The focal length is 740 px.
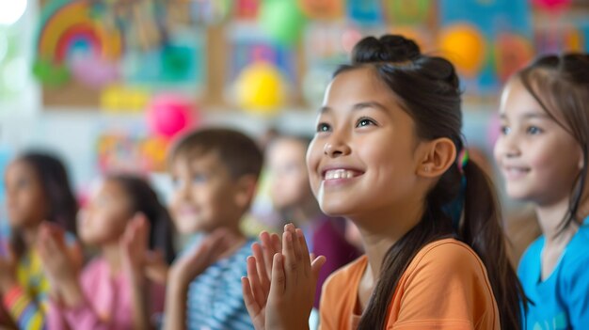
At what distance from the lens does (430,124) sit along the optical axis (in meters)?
1.06

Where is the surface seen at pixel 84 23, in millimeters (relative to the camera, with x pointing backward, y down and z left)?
(-3549, -676, 1007)

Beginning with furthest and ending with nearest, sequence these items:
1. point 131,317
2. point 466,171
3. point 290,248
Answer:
1. point 131,317
2. point 466,171
3. point 290,248

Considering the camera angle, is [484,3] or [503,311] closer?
[503,311]

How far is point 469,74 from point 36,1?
2222mm

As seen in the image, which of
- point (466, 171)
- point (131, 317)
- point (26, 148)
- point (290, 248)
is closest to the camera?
point (290, 248)

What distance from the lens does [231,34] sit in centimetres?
380

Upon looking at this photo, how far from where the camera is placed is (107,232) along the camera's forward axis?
79.3 inches

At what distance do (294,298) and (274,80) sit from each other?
2.75 m

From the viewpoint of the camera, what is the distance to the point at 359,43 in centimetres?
115

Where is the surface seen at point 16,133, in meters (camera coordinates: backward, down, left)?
(-3.54, -0.15, 1.33)

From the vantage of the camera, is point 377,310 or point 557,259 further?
point 557,259

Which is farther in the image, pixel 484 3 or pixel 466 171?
pixel 484 3

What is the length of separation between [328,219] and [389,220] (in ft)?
3.24

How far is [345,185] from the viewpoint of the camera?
1.02m

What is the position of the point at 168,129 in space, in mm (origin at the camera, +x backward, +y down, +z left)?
(-3492, -168, 592)

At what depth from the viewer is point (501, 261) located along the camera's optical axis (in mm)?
1086

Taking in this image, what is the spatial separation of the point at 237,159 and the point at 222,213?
0.14m

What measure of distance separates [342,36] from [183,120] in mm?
960

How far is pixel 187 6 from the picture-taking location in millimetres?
3705

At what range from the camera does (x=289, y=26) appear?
369 cm

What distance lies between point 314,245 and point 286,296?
107 cm

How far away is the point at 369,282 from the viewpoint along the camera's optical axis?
111 centimetres
